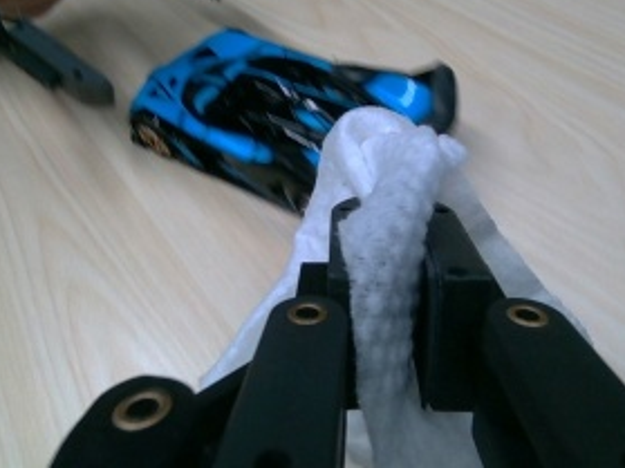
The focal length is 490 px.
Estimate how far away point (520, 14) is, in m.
0.246
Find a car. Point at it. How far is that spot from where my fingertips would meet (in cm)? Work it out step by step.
Where the fingertips would meet: pixel (378, 227), depth ≈ 11.2 cm
Car: pixel (236, 108), depth ≈ 19.5 cm
Forward = object depth - fingertip depth = 19.5 - 11.2 = 8.3 cm
Right of the fingertips ≈ -5.0 cm
Down from the fingertips ≈ -4.3 cm
Total distance = √(forward² + right² + down²) = √(8.3² + (-5.0)² + (-4.3)²) = 10.6 cm
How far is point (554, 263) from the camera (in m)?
0.164
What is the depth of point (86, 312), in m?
0.178
